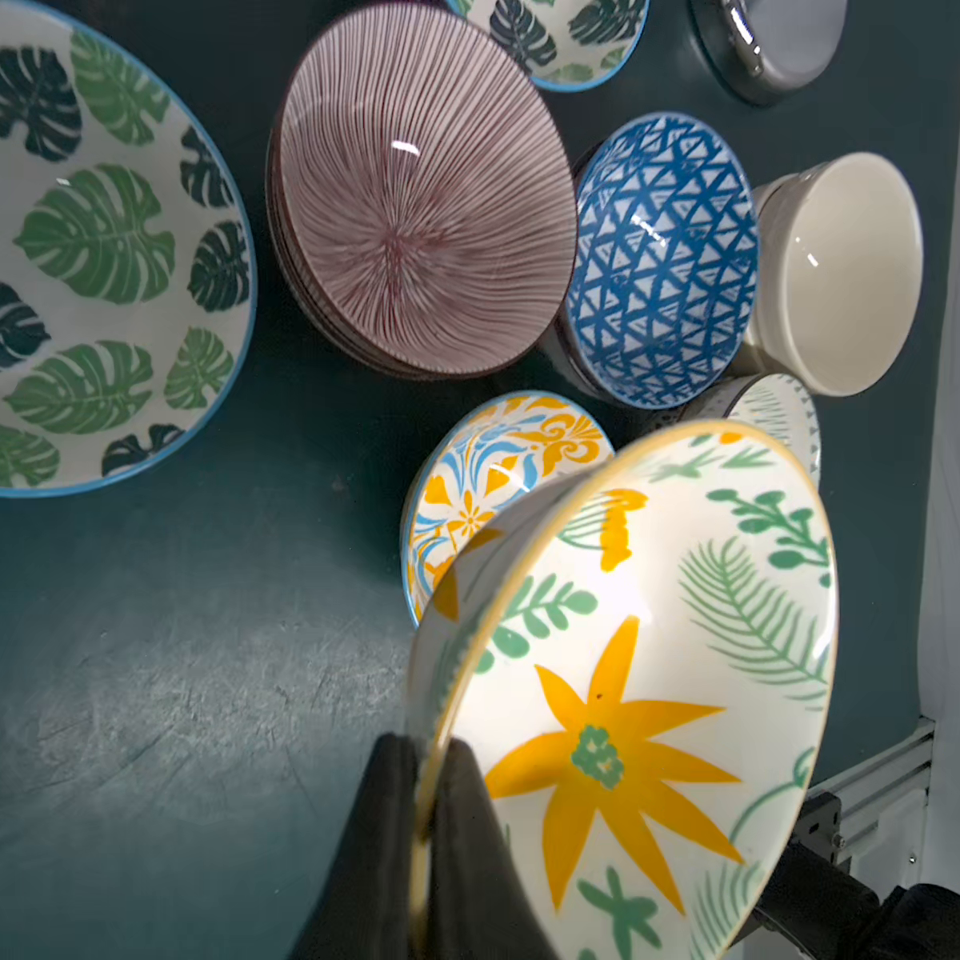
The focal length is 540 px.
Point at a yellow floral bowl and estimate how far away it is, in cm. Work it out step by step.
Pixel: (526, 438)
Edge pixels: (401, 553), (575, 404)
Size in pixels = sqrt((575 - 401)^2 + (553 - 404)^2) = 229 px
Real size ≈ 9.4 cm
Distance = focal length * real size / size in pixels = 540 * 9.4 / 229 = 22.2 cm
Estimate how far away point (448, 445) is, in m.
0.21
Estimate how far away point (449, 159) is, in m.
0.22
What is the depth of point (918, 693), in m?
0.55
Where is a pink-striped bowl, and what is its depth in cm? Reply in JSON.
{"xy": [420, 178], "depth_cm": 21.8}
